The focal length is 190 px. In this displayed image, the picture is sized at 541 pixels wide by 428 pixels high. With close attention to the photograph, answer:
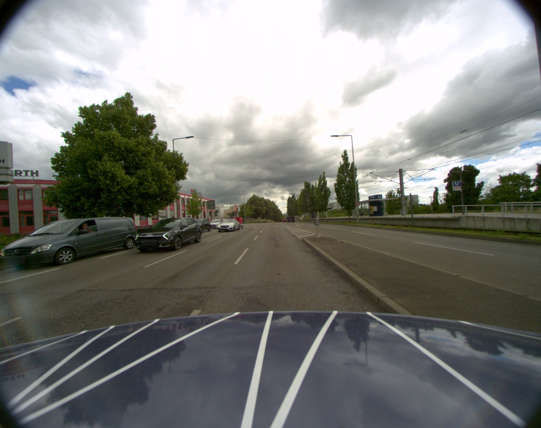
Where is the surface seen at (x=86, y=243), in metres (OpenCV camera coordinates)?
(-7.97, 1.19, 8.20)

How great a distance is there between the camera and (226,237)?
15189 millimetres

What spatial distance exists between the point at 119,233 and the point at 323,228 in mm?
18299

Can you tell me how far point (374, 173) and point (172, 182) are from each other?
2456 cm

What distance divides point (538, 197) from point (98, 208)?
2168 inches

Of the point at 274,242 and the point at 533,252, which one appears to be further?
the point at 274,242

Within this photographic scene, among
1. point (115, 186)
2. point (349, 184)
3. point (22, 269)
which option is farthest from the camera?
point (349, 184)

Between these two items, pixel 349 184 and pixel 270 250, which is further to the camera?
pixel 349 184

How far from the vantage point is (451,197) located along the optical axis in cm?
4078

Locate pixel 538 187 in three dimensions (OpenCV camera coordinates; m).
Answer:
(38.45, -4.03, 27.33)

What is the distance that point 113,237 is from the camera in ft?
31.4

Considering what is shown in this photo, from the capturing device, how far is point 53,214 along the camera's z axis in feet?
85.0

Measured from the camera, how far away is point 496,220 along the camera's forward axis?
14205 millimetres

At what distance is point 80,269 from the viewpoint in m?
6.85

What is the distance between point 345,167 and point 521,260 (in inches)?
879

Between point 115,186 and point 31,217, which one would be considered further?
point 31,217

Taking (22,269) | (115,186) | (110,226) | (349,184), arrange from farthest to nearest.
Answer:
(349,184) > (115,186) > (110,226) > (22,269)

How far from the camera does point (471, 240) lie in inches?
382

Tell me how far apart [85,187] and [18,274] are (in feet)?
24.7

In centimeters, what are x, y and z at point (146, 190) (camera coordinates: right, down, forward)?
(-932, -194, 1419)

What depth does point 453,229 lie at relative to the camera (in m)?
16.1

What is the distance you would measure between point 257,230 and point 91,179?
49.3 feet

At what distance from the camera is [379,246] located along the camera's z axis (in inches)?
357
